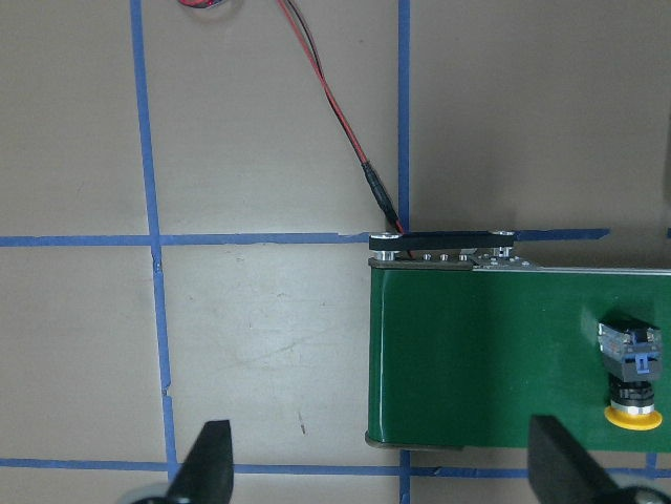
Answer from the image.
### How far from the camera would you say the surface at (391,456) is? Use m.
0.493 m

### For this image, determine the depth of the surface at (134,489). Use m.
0.517 m

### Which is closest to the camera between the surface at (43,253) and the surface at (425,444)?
The surface at (425,444)

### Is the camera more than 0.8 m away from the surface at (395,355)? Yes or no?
No

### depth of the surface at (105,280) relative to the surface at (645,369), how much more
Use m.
0.117 m

